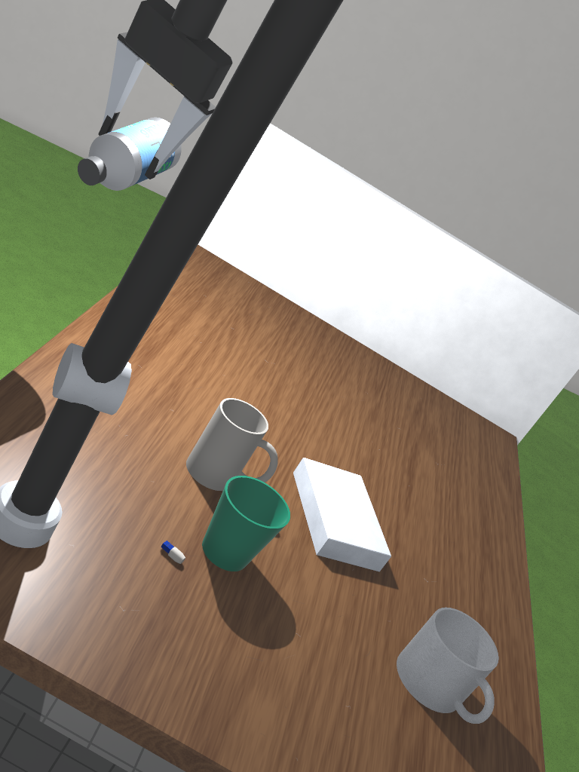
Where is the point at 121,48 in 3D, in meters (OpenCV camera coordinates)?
(-0.182, -0.365, 0.967)

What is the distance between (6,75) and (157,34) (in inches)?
114.80

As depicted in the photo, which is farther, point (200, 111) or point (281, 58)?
point (200, 111)

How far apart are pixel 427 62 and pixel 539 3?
0.484 meters

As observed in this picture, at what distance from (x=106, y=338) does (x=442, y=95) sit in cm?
323.9

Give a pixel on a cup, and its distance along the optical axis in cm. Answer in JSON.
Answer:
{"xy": [239, 532], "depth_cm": 98.7}

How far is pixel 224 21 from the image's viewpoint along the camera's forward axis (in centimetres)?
348.6

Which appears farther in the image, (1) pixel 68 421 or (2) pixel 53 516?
(2) pixel 53 516

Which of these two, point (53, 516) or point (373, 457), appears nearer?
point (53, 516)

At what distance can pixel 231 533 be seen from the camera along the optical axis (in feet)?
3.256

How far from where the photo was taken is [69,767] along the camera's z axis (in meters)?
0.522

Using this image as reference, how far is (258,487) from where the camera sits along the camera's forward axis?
41.28 inches

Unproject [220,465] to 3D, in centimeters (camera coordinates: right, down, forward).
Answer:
(-8.6, 10.0, 111.7)

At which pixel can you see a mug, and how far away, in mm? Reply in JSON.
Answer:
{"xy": [230, 445], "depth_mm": 1103}

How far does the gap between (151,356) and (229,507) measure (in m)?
0.411

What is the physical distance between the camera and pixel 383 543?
1.175 metres

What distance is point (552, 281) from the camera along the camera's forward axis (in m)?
4.189

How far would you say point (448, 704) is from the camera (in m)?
1.008

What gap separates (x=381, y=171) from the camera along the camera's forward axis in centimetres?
385.0
